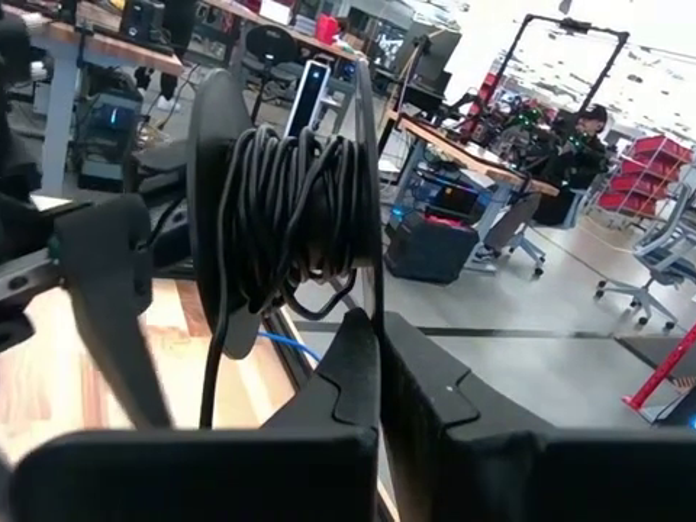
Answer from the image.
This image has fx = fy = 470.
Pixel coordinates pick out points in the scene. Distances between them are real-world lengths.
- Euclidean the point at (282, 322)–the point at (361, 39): 4.80 metres
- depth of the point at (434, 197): 3.17 metres
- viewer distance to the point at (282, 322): 0.57 metres
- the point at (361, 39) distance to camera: 4.75 metres
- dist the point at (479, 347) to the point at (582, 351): 0.88 metres
